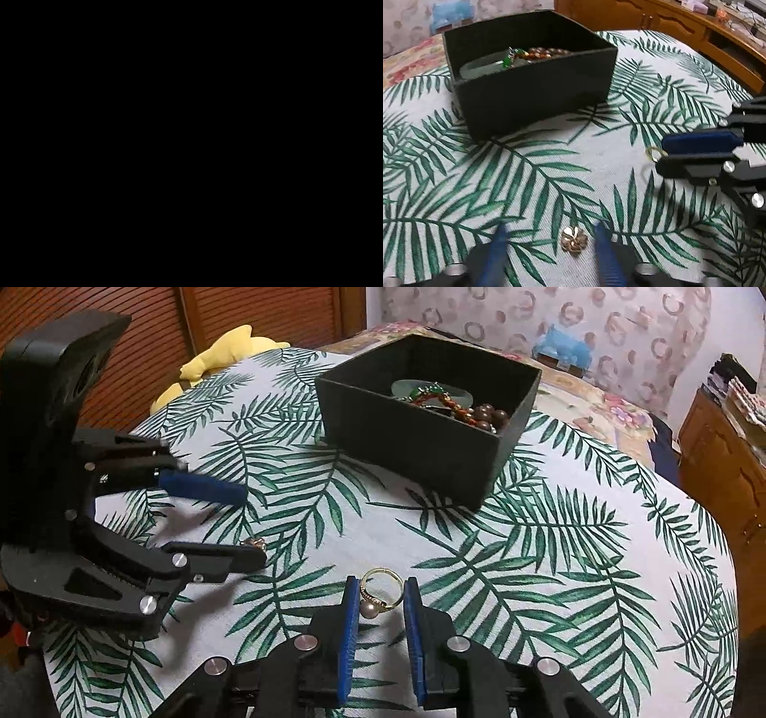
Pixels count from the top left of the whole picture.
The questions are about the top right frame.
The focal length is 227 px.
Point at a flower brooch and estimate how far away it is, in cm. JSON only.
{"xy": [574, 240], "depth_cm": 12.7}
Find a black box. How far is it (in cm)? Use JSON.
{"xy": [529, 95], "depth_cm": 15.7}
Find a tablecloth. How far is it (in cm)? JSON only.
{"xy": [441, 176], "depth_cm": 15.1}
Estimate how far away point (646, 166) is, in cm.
16.0
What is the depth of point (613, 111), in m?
0.195
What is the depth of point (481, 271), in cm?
7.8
